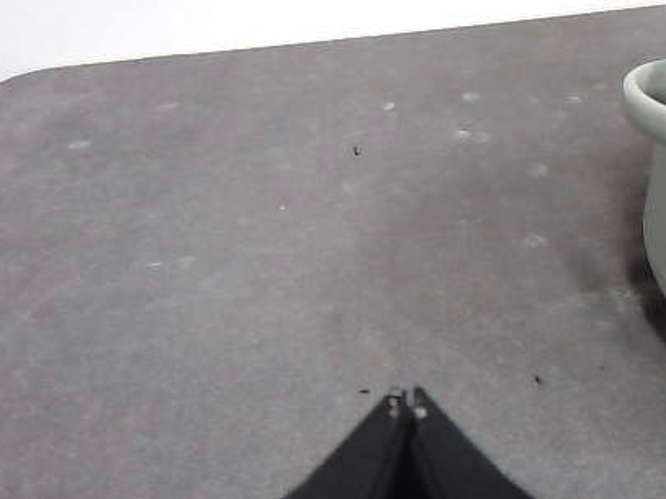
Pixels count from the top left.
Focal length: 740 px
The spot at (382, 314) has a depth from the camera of 34.9 centimeters.
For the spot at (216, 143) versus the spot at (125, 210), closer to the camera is the spot at (125, 210).
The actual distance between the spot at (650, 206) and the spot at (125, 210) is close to 31.5 centimeters.
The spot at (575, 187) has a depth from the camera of 43.1 centimeters.
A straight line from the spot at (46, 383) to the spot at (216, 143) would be 25.9 centimeters long.
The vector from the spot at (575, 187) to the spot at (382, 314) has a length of 16.0 centimeters.
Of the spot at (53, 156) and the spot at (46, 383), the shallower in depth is the spot at (46, 383).
